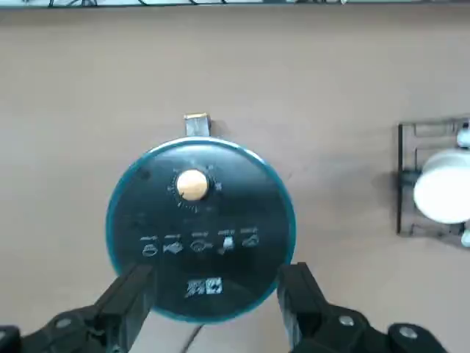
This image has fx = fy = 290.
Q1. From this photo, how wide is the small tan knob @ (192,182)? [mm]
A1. Around 32 mm.

